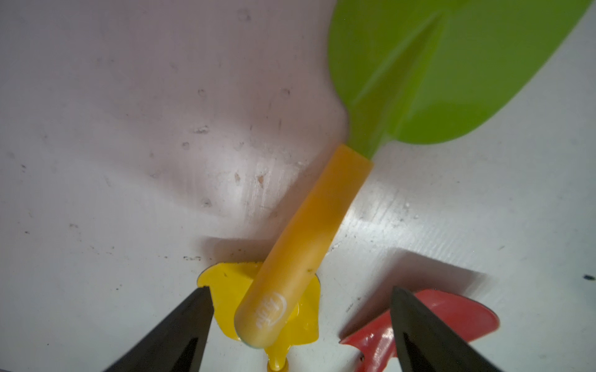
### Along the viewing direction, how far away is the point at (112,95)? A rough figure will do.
9 centimetres

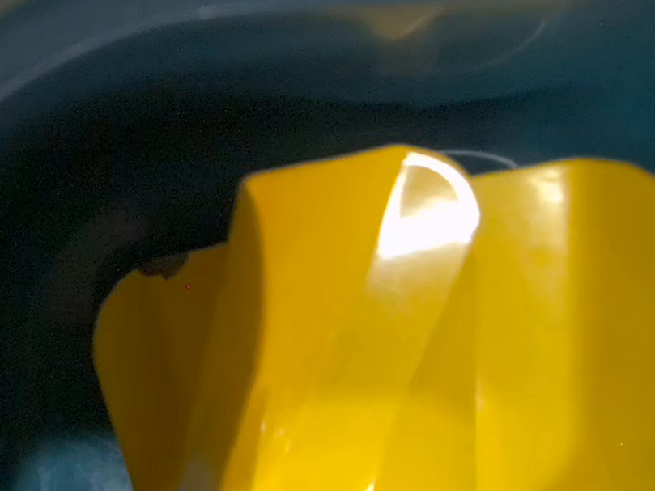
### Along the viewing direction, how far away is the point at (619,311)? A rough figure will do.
11 centimetres

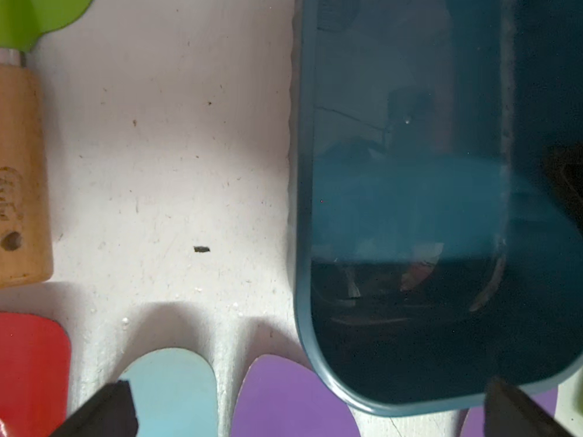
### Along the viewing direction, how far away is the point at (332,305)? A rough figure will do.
22 centimetres

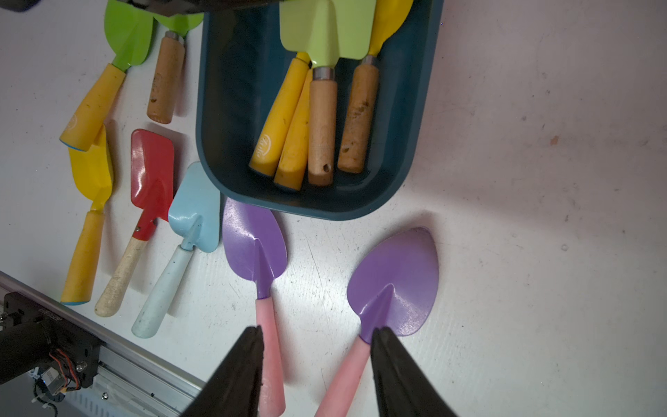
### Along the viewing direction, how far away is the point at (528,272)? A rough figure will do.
19 centimetres

